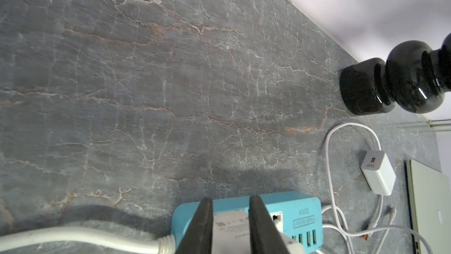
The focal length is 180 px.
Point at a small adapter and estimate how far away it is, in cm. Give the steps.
Position in the image: (375, 166)
Edges: (366, 179), (392, 167)
Apparent size = √((392 - 366)² + (179 - 167)²) = 29 px
Actual size ≈ 4.9 cm
Distance = focal length · actual size / apparent size = 180 · 4.9 / 29 = 30.4 cm
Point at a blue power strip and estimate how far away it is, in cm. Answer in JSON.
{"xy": [297, 207], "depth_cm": 18.1}
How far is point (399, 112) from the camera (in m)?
0.459
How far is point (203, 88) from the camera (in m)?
0.187
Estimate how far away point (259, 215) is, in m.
0.079
